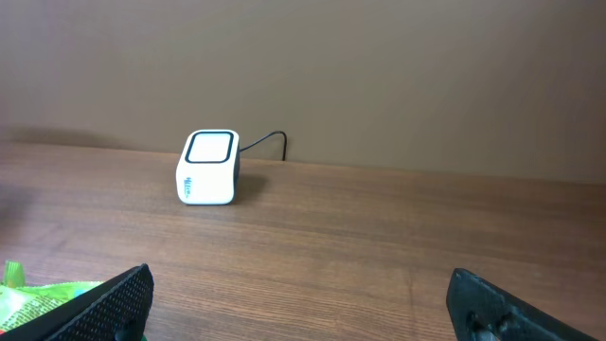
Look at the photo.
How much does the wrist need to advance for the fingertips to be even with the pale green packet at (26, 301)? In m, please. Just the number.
0.119
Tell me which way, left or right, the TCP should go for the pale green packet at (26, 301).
left
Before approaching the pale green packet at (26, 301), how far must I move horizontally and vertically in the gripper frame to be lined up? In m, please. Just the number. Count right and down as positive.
[-0.238, 0.143]
